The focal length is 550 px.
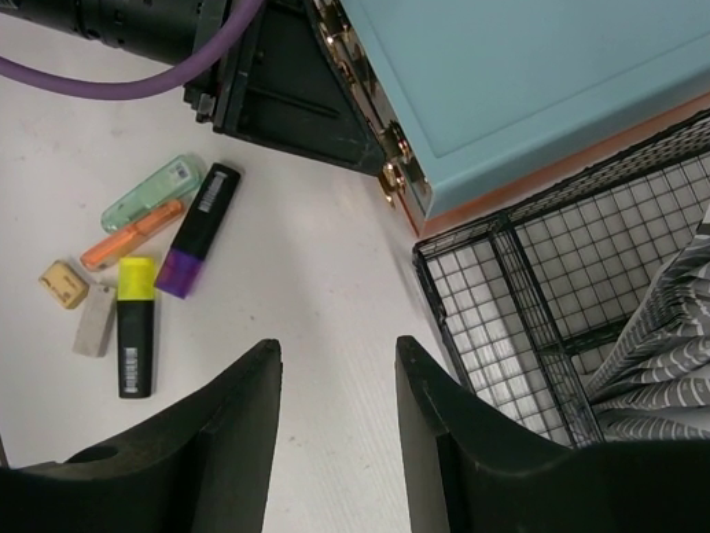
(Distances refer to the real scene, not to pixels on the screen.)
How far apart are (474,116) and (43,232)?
0.347 m

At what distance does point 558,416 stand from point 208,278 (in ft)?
0.901

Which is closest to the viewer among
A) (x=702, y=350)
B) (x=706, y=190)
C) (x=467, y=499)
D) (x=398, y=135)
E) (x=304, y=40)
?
(x=467, y=499)

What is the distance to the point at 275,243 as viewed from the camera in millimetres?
411

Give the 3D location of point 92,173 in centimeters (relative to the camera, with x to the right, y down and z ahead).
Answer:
(-20.7, -7.3, 42.8)

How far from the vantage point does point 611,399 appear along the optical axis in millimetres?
297

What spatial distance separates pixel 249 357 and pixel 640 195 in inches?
14.18

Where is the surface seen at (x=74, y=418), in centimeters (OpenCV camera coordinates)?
(-21.3, 11.5, 40.6)

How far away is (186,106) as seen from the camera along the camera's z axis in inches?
16.88

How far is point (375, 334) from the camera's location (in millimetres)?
397

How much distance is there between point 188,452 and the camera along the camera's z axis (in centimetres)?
7.5

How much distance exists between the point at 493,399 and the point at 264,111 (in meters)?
0.253

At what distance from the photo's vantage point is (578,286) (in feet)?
1.277

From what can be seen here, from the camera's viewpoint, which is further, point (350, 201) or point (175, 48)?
point (350, 201)

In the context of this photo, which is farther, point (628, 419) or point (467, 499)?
point (628, 419)

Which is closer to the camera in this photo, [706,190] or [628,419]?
[628,419]

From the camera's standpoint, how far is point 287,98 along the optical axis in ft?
0.845

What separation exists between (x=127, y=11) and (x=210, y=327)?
0.751 ft

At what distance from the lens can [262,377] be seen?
12.0 cm

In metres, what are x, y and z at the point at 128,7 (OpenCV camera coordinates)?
(-0.101, -0.115, 0.242)

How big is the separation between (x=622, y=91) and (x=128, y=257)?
34.8 cm

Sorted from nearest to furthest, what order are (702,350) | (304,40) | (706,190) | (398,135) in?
(702,350), (304,40), (398,135), (706,190)

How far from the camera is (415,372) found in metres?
0.113
